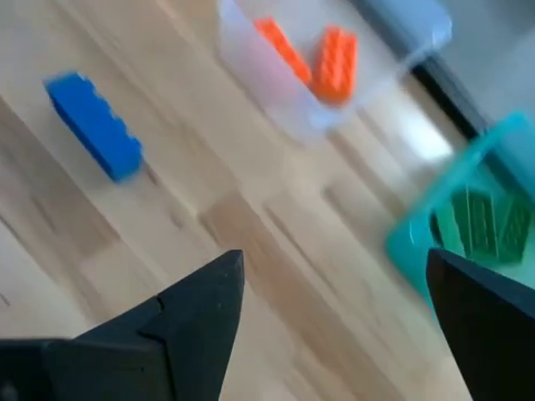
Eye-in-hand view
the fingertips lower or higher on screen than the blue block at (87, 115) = lower
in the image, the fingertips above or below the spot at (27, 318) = above
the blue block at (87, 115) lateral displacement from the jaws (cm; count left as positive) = +14.3
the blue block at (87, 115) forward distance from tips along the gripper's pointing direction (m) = 0.125
